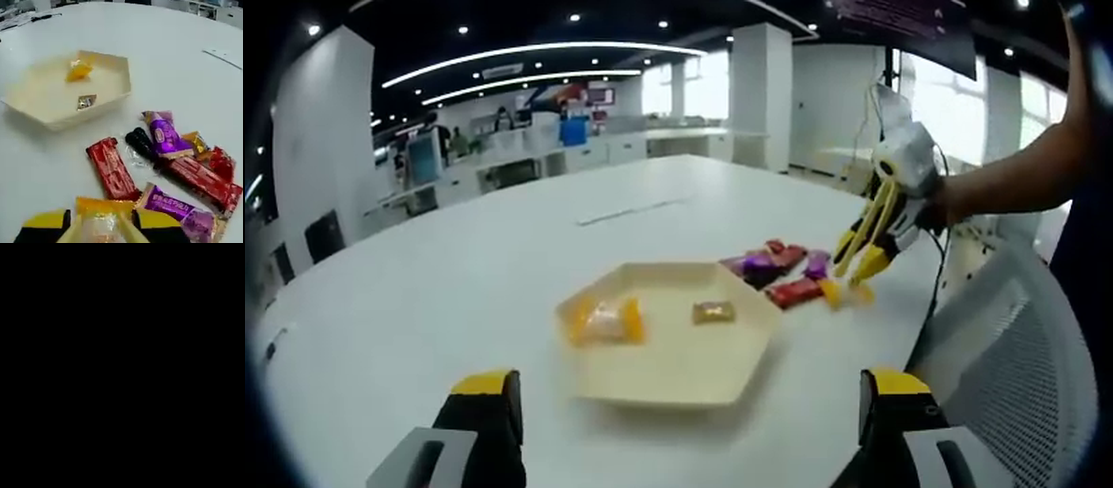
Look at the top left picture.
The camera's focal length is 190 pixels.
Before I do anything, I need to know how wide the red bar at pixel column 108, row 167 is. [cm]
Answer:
3 cm or so.
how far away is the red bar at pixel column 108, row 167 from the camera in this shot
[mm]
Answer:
Estimated at 181 mm.
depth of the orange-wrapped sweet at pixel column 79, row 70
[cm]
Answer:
Roughly 32 cm from the viewpoint.
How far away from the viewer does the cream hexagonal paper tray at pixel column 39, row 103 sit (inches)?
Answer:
It's roughly 11 in from the lens.
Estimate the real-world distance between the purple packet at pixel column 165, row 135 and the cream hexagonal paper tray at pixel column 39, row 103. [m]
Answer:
roughly 0.20 m
